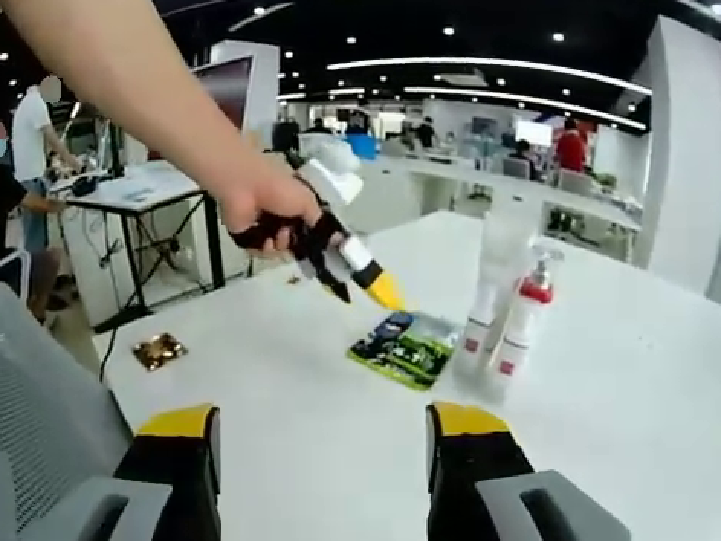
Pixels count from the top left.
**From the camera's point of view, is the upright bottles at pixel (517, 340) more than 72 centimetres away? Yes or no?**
No.

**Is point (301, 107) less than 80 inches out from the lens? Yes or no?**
No.

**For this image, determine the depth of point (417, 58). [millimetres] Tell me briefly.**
Measured from the camera, point (417, 58) is 4361 millimetres away.

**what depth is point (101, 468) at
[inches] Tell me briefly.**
The distance between the lens and point (101, 468) is 7.0 inches.

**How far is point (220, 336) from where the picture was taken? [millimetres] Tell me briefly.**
From the lens, point (220, 336) is about 398 millimetres away.

